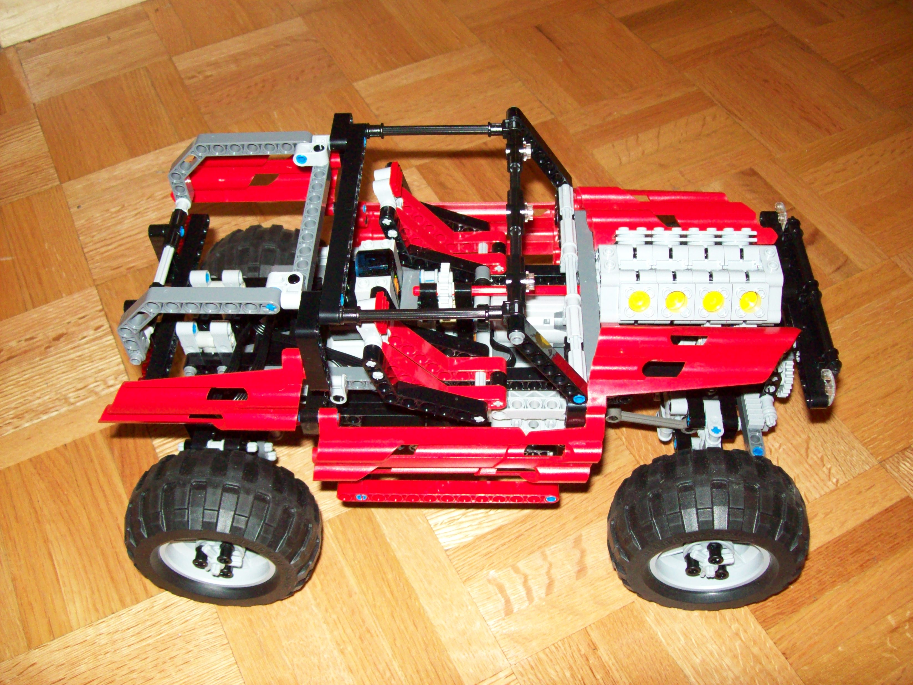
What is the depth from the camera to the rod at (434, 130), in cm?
44.0
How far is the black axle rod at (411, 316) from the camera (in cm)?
37.0
